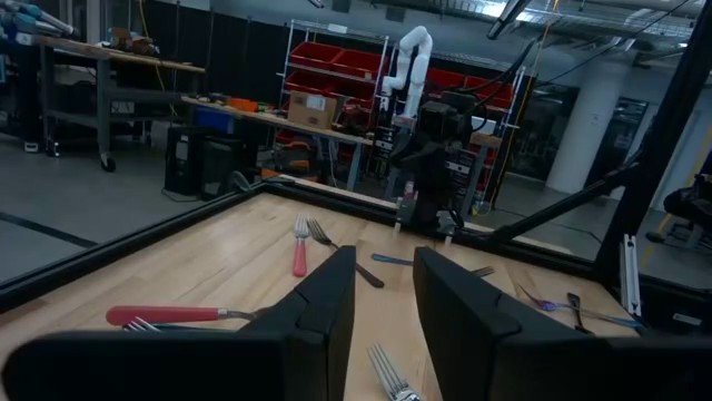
[request] Should the jaws be shifted right to match up with the red handle at column 122, row 315?
[reply] No
[request] How much approach distance remains between the fingertips and the red handle at column 122, row 315?
[reply] 0.177 meters
